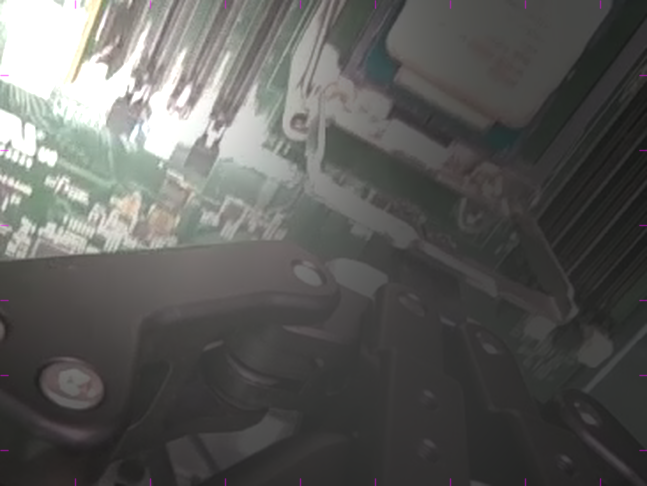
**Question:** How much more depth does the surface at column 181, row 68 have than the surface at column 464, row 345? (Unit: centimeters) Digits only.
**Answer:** 5.8

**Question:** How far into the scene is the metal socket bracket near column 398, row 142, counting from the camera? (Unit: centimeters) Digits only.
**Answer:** 18.6

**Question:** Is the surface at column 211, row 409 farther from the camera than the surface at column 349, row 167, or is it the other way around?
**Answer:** surface at column 349, row 167

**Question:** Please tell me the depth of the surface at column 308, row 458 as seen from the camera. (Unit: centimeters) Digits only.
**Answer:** 8.1

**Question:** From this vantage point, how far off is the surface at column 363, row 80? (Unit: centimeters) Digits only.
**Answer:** 17.8

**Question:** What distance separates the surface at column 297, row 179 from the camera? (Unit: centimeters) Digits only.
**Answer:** 19.7

